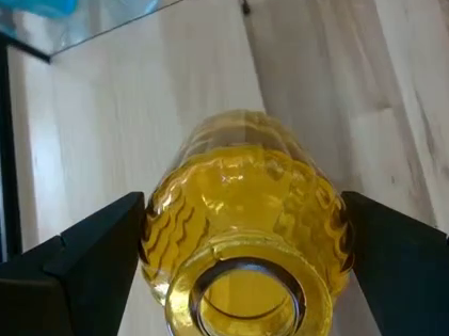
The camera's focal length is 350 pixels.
Query: How far are the gripper fingertips from the yellow vase?
A) 0.060 m
B) 0.028 m
Result: B
